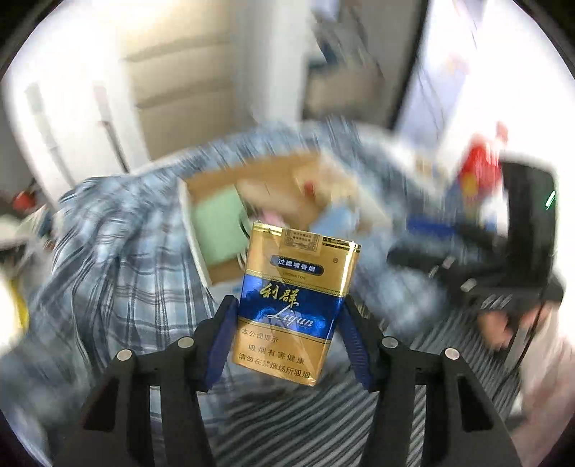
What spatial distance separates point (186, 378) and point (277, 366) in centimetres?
6.2

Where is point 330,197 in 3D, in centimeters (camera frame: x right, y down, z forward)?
(5.7, -6.0, 28.5)

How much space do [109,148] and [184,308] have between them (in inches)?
60.68

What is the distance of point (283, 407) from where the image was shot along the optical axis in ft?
0.48

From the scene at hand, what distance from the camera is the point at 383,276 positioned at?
264mm

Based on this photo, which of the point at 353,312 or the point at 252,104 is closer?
the point at 353,312

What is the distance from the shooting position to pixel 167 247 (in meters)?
0.26

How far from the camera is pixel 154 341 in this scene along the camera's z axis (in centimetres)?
18.5

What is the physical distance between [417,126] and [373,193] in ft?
6.04

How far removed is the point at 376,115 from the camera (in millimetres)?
1823

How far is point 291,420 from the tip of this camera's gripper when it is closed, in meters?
0.11

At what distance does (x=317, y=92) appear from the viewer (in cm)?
126.1

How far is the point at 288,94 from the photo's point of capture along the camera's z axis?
3.895ft

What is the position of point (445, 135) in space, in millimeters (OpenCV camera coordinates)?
(483, -326, 487)

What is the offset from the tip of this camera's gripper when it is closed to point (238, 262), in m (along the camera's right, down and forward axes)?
(-0.058, -0.011, 0.124)

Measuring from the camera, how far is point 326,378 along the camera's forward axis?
0.574 ft

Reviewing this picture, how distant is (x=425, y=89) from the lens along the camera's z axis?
1261 mm

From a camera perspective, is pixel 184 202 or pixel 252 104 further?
pixel 252 104

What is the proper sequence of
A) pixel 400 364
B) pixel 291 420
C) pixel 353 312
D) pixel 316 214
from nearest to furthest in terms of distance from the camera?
1. pixel 400 364
2. pixel 353 312
3. pixel 291 420
4. pixel 316 214

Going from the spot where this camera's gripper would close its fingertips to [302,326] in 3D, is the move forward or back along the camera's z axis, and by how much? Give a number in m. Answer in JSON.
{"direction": "back", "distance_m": 0.021}

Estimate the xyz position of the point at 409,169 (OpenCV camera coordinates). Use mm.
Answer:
(280, -169, 434)

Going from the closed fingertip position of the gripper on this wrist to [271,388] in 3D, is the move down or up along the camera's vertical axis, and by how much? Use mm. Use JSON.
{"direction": "down", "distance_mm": 97}

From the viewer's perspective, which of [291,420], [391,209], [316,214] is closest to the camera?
[291,420]

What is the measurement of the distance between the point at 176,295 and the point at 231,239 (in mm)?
93

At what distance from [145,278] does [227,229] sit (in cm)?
12.6

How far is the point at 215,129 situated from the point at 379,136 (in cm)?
89.3

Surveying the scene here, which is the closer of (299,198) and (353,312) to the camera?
(353,312)
